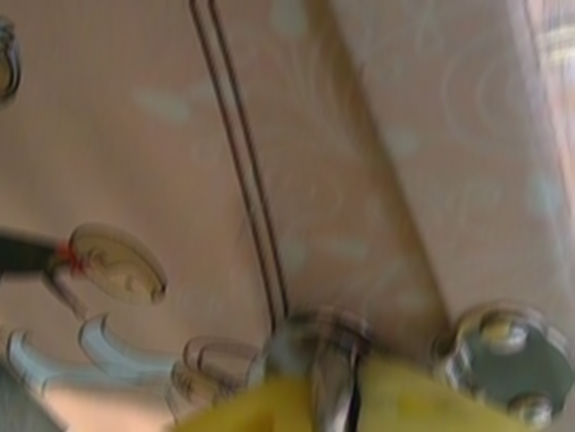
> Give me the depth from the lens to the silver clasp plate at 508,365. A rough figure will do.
9 centimeters
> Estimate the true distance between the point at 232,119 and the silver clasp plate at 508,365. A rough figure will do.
4 centimeters
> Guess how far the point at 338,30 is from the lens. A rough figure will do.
7 centimeters
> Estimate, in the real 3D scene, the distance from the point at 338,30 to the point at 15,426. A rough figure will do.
9 centimeters
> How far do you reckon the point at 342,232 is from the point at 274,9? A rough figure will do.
3 centimeters
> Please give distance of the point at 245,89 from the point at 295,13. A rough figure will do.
1 centimeter
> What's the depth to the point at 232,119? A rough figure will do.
8 centimeters
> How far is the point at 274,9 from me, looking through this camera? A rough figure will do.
7 centimeters
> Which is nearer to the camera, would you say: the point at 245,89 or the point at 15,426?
the point at 245,89
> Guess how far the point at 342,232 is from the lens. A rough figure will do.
9 centimeters
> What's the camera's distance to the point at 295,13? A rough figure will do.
7 centimeters
